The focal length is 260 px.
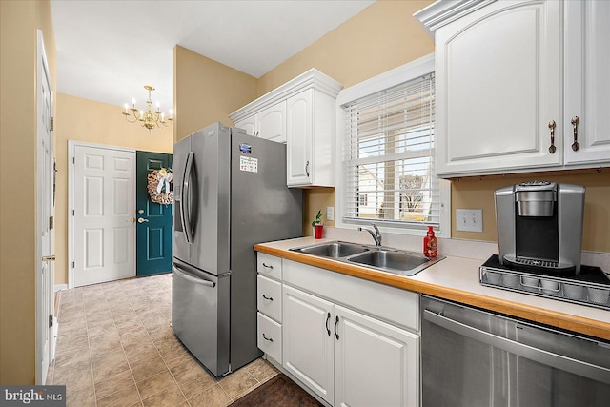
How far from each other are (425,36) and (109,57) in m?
3.28

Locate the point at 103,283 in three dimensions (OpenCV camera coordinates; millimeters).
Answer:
(-3085, 1225, 3928)

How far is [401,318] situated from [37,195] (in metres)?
1.99

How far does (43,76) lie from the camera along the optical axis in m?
1.56

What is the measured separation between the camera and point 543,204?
3.52 feet

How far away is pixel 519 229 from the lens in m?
1.16

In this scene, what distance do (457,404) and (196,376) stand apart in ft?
5.48

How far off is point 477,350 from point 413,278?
0.32 metres

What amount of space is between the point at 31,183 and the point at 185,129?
1.45 m

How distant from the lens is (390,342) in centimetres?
119

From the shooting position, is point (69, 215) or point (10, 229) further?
point (69, 215)

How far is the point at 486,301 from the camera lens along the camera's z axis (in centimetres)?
90

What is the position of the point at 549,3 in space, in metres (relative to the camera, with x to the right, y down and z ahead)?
(1.01, -0.83, 1.06)

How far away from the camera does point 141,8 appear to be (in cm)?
215

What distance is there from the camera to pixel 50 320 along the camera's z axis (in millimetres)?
2016

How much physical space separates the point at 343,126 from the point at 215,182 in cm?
119

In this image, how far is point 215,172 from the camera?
181 cm

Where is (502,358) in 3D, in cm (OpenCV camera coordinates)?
(69, 54, 90)

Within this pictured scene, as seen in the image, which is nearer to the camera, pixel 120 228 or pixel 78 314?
pixel 78 314

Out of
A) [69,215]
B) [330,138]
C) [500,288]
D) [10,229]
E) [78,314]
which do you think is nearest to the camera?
[500,288]

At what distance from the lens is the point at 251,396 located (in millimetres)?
1642

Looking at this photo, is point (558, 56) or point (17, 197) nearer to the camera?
point (558, 56)

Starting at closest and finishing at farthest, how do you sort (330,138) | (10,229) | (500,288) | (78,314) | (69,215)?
(500,288) → (10,229) → (330,138) → (78,314) → (69,215)
